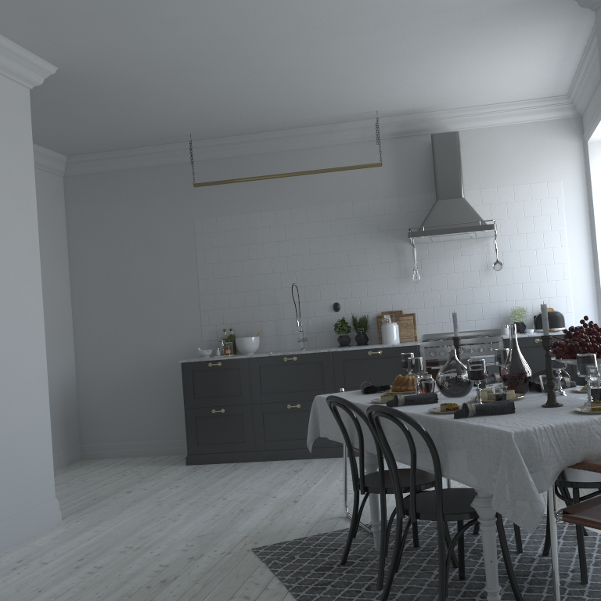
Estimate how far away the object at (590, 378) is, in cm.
282.7
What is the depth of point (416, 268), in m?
7.024
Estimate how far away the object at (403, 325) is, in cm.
717.5
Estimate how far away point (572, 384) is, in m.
3.505
